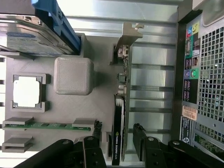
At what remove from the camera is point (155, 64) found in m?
0.252

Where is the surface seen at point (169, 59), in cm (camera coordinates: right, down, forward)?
(10.6, -4.8, 25.1)

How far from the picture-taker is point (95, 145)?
0.093 metres

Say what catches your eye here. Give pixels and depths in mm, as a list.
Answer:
- gpu (123, 87): 176 mm
- grey block (73, 74): 102 mm

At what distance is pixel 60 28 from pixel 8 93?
187 millimetres

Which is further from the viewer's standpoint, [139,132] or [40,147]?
[40,147]

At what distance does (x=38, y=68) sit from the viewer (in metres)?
0.238

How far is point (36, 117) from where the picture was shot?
0.793 ft

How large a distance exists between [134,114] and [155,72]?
8.6cm

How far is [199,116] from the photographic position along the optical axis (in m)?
0.193

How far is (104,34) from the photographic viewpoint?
0.813 feet

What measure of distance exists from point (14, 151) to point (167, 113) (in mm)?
269

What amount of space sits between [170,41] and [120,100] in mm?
159

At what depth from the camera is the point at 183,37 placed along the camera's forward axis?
0.764ft

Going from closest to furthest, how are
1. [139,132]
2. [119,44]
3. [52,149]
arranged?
[52,149] → [139,132] → [119,44]

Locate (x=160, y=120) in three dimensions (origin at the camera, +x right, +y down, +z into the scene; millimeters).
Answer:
(91, 64, 255)

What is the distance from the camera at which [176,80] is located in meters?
0.236

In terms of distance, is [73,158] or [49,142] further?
[49,142]
